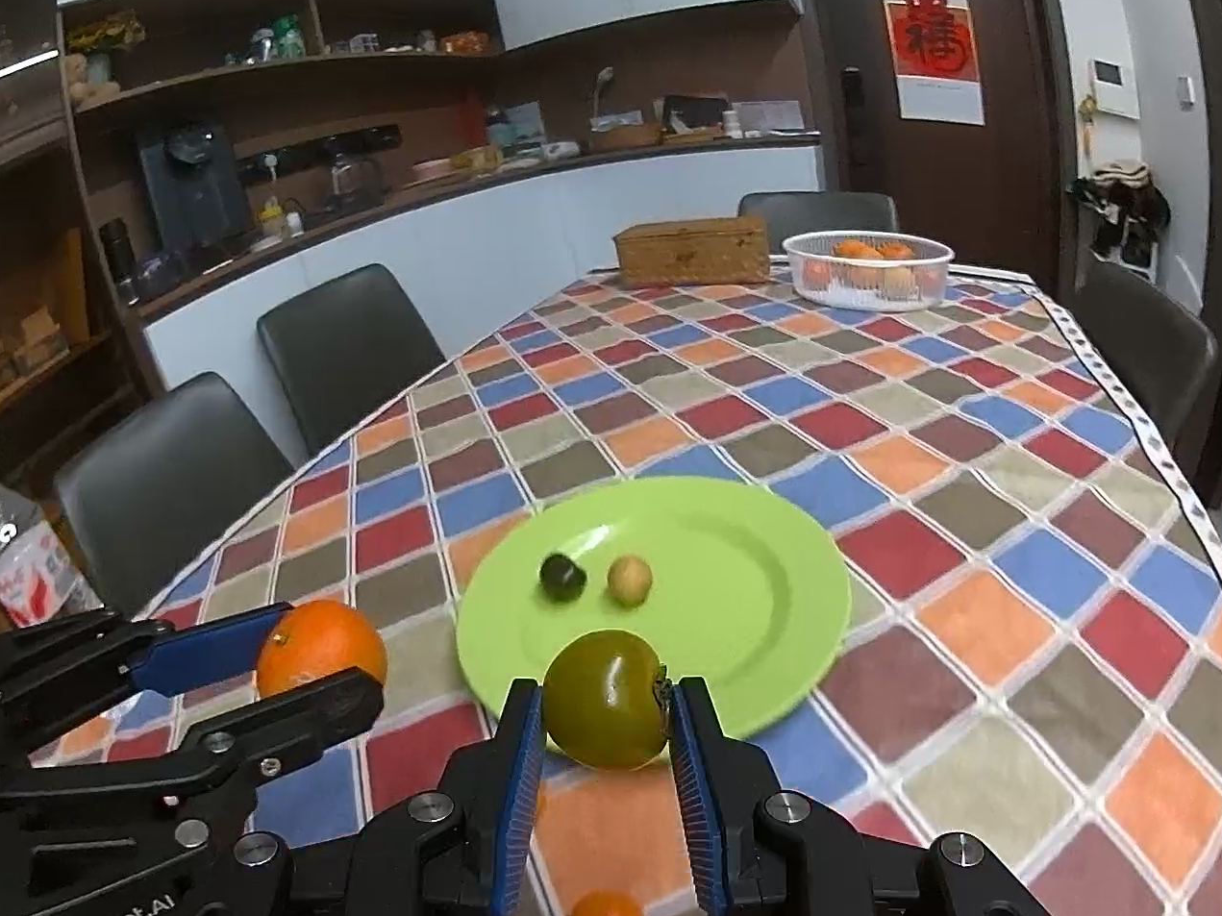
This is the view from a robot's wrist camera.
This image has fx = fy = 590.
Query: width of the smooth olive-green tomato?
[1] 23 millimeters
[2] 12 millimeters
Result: [1] 23 millimeters
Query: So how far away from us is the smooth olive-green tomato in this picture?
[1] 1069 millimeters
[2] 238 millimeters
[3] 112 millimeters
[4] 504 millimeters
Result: [3] 112 millimeters
